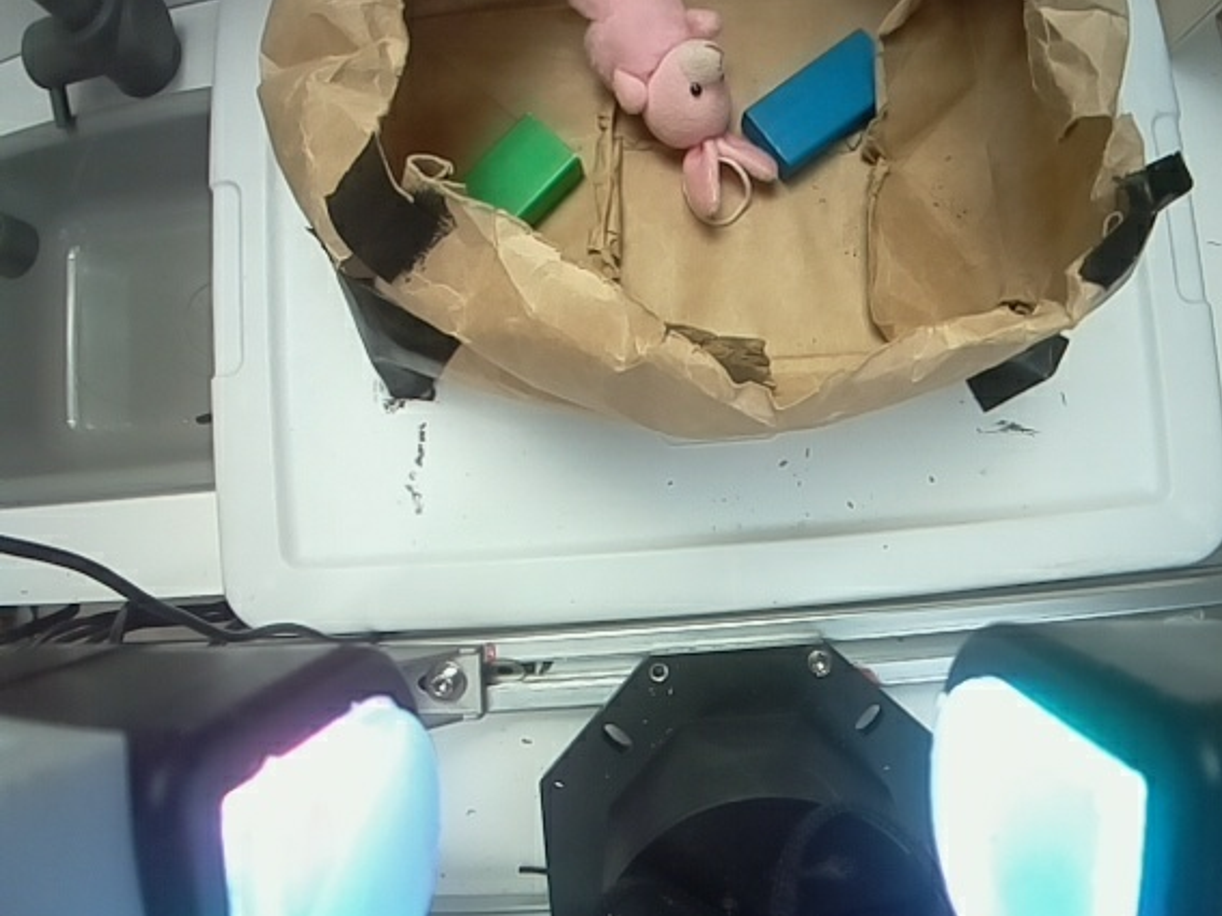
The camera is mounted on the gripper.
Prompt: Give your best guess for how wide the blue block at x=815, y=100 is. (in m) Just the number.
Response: 0.031

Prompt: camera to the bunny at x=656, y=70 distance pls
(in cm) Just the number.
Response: 25.8

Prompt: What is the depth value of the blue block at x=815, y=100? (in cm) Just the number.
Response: 27.3

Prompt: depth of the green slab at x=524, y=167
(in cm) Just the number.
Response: 27.0

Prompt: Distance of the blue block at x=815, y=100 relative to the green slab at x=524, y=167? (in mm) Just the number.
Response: 116

